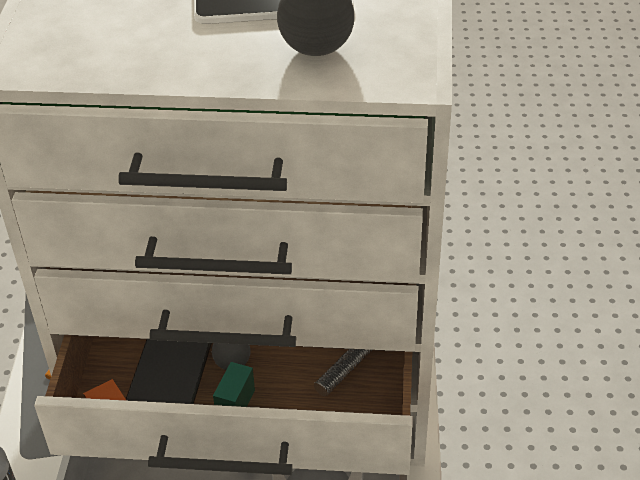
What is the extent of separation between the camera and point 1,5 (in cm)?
338.5

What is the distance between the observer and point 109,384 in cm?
121.1

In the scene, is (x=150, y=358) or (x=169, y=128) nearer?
(x=169, y=128)

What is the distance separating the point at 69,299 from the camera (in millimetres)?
1132

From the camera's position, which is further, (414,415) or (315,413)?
(414,415)

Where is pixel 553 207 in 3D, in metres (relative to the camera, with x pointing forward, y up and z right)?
(2.714, 0.078, 0.559)

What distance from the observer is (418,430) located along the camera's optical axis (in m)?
1.260

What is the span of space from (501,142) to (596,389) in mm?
795

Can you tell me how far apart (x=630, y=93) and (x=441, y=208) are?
84.82 inches

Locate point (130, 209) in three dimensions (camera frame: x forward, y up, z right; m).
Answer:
(1.036, 0.028, -0.173)

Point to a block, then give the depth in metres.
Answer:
[235,386], 1.198 metres

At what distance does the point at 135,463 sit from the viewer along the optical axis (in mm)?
1301

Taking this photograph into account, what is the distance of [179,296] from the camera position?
111.5cm

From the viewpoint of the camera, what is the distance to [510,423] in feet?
7.460

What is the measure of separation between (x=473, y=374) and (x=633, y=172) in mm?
769

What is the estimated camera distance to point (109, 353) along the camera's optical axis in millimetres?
1285

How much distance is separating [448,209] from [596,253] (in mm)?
362

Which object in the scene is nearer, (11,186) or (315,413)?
(11,186)
